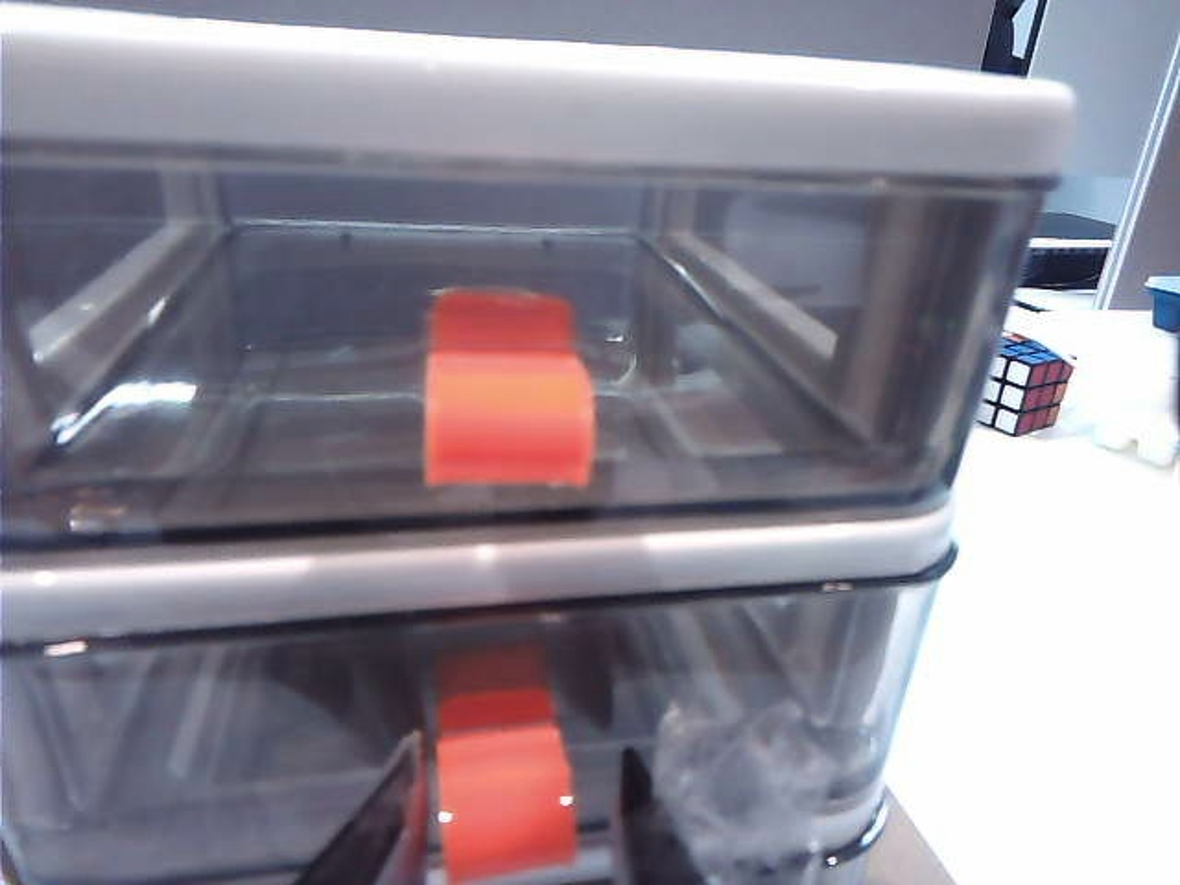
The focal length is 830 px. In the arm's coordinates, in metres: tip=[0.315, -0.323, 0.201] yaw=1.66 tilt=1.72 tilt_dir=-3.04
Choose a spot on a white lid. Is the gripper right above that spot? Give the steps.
White lid: pixel (325, 69)
Going straight down, the gripper lands at: (522, 815)
Offset right in the picture ≈ -0.021 m
Offset up in the picture ≈ 0.010 m
Picture right, in the arm's axes = (cos(yaw), sin(yaw)) = (cos(1.66), sin(1.66)) = (-0.089, 0.996)
Picture up, in the arm's axes = (-sin(yaw), cos(yaw)) = (-0.996, -0.089)
Move = offset right · picture right + offset up · picture up = -0.021 · (-0.089, 0.996) + 0.010 · (-0.996, -0.089) = (-0.008, -0.022) m
New position = tip + move = (0.315, -0.323) + (-0.008, -0.022) = (0.307, -0.345) m
Length of the move = √((-0.008)² + (-0.022)²) = 0.023 m
Lined up (within 0.02 m)? 0.023 ≥ 0.02, so no
